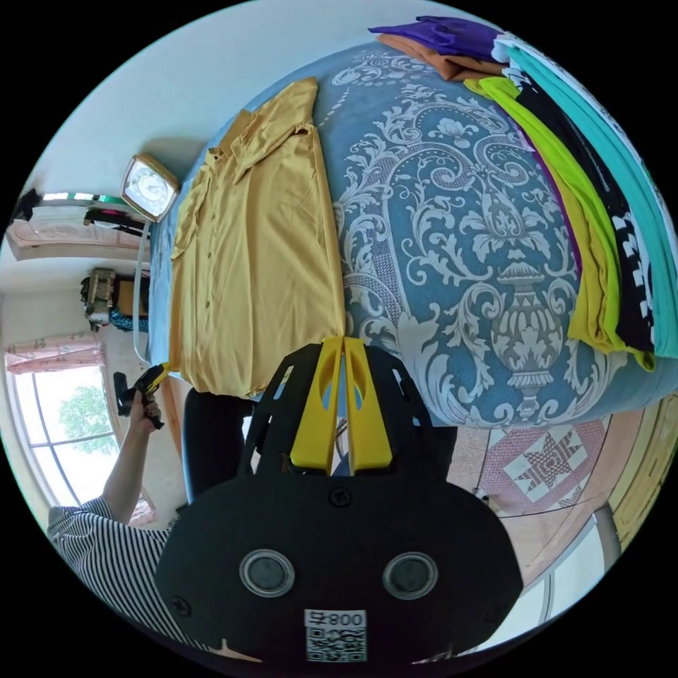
Query: The spot at pixel column 339, row 226 is how far from the camera? Reply in plain English.
Result: Estimated at 6.9in.
Query: At what distance from the camera does the spot at pixel column 516, row 390 appear? Reply in plain English.
Result: Somewhere near 4.3in.
Query: I want to know how far the spot at pixel column 516, row 390 is from the spot at pixel column 286, row 308. Reply in plain English.
Result: I'd say 8.6in.
Query: What is the depth value of the spot at pixel column 308, row 281? Reply in plain English.
Result: Its depth is about 7.4in.
Query: How much farther from the camera is the spot at pixel column 301, row 191 than the spot at pixel column 419, row 287? Reply in plain English.
Result: Something like 1.9in.
Query: Judge whether the spot at pixel column 286, row 308 lies more than 5in away from the camera. (Y/N)
Result: Y
Query: How far back from the lens is the spot at pixel column 281, row 337? Reply in plain English.
Result: 8.0in.
